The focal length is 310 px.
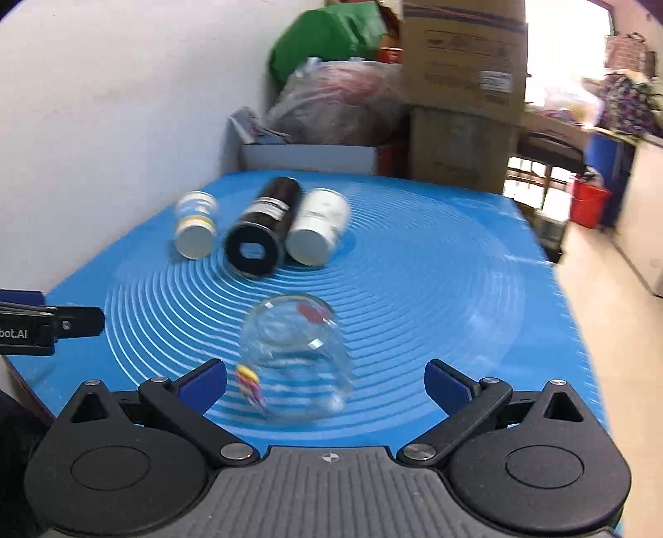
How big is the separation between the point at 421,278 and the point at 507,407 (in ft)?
0.86

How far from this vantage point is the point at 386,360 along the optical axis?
0.24 metres

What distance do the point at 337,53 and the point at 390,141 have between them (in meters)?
0.30

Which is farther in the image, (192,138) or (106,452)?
(192,138)

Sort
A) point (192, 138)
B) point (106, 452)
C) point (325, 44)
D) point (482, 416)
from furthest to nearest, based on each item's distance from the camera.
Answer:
1. point (325, 44)
2. point (192, 138)
3. point (482, 416)
4. point (106, 452)

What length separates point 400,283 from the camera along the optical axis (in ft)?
1.07

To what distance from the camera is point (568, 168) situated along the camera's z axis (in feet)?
1.80

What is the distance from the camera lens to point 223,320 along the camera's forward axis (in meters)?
0.28

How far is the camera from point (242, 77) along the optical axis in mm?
677

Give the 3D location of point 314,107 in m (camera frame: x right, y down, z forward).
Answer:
(-0.046, -0.458, 0.677)

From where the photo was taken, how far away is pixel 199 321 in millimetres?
282

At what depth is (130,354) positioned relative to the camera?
0.797 ft

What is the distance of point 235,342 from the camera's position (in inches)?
10.22

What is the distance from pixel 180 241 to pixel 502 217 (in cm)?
52.2

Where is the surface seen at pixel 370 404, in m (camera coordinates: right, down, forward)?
(0.027, 0.081, 0.209)

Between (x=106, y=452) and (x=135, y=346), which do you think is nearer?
(x=106, y=452)

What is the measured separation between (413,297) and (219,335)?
192 mm

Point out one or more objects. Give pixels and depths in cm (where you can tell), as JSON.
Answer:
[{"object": "clear glass cup", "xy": [296, 352]}, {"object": "blue mat", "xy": [435, 290], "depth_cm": 31.7}]
